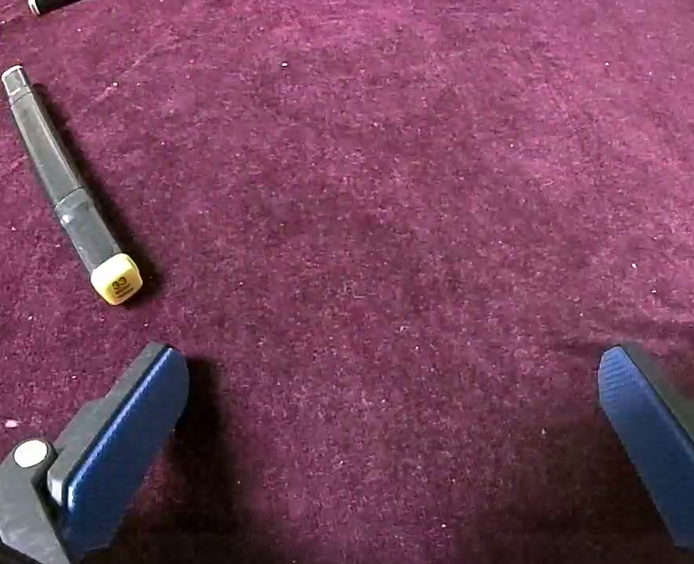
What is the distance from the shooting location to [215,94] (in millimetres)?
165

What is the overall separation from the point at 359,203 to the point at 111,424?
8.9 cm

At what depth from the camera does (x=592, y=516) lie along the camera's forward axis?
0.303ft

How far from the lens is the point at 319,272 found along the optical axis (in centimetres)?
12.8

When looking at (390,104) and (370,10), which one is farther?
(370,10)

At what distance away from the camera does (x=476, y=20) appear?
6.94 inches

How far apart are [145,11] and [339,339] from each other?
0.649ft

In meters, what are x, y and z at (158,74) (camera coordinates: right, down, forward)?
(-0.079, -0.081, 0.175)

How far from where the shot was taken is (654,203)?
128 millimetres

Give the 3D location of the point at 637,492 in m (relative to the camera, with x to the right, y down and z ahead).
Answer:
(0.066, 0.053, 0.093)

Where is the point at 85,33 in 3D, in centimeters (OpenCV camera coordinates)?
(-13.9, -12.1, 20.1)

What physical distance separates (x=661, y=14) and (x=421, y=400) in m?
0.215

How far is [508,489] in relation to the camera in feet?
0.324

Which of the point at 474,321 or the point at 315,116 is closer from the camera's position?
the point at 474,321

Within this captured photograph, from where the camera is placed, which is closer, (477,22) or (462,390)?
(462,390)

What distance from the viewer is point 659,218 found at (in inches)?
4.94

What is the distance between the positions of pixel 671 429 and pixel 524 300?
0.182 feet

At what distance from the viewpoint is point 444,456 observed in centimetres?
10.4

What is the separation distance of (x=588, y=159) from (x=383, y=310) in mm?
82

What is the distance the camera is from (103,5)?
214 mm

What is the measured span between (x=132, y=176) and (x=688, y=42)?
24.2 centimetres

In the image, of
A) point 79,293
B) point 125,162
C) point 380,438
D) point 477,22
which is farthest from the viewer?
point 477,22

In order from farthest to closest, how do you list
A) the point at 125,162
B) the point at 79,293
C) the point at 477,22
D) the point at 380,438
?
the point at 477,22 → the point at 125,162 → the point at 79,293 → the point at 380,438
